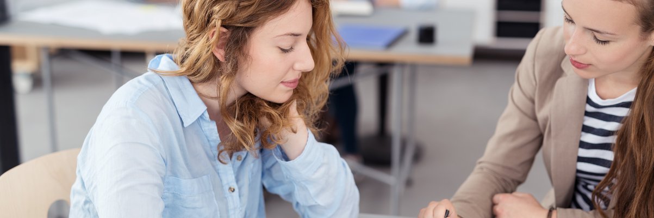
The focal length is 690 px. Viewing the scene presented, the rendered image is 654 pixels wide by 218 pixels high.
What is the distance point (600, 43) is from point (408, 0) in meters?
2.13

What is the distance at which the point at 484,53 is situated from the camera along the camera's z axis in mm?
4801

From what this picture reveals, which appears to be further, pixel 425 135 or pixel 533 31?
pixel 533 31

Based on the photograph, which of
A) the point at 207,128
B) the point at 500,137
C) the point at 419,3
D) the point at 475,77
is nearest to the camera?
the point at 207,128

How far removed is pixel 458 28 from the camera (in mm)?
2615

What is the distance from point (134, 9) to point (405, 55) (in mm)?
1234

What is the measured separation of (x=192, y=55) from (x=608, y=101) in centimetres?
71

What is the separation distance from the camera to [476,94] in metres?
4.14

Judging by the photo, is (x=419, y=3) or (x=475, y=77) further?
(x=475, y=77)

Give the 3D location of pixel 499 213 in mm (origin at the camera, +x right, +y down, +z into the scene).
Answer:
(304, 184, 1210)

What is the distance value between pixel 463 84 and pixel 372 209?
1946mm

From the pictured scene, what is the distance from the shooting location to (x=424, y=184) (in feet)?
9.39

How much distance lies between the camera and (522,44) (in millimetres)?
4668

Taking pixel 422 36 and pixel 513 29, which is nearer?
pixel 422 36

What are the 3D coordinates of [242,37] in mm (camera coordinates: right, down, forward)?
(-127, -107, 1025)

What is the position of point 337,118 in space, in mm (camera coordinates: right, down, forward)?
(47, 42, 2994)

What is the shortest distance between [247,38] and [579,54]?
0.51m

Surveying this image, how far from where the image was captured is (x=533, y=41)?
128cm

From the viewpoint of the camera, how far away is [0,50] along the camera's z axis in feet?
7.57

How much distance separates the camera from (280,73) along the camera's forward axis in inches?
41.4

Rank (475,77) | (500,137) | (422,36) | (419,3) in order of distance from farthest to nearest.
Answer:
1. (475,77)
2. (419,3)
3. (422,36)
4. (500,137)

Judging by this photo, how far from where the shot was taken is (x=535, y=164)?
9.75 ft

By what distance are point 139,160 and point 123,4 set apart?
7.14 feet
